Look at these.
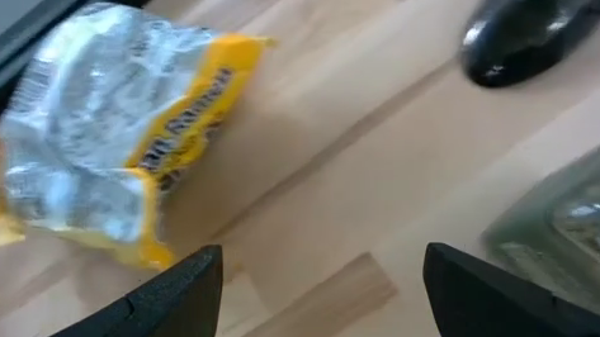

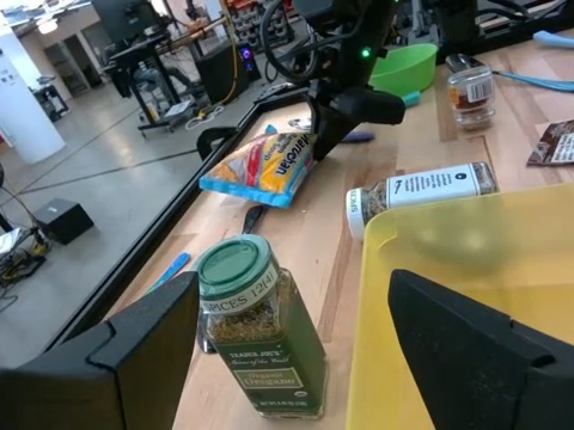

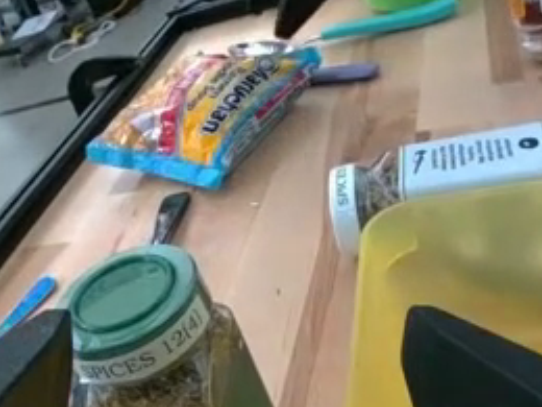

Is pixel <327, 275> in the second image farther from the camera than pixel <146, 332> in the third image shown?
yes
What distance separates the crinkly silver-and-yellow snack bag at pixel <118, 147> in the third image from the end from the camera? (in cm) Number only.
15.8
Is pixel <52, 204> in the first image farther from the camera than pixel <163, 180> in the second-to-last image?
no
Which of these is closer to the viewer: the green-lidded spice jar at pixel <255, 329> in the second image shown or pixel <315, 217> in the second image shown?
green-lidded spice jar at pixel <255, 329> in the second image shown
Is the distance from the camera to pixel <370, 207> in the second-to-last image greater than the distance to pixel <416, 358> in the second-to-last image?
yes
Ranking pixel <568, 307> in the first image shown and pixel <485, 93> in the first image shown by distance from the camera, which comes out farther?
pixel <485, 93> in the first image shown
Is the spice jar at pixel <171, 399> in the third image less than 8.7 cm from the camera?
no
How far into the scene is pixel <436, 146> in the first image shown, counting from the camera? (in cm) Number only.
18.4
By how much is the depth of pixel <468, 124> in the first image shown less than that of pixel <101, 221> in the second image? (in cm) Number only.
287.7
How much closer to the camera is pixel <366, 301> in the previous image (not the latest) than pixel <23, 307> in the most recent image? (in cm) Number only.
18.8
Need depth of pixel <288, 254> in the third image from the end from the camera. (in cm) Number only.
18.5
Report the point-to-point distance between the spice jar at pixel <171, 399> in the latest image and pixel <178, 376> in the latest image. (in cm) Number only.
0.7
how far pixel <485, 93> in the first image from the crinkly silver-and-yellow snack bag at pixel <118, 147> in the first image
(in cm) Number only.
15.6
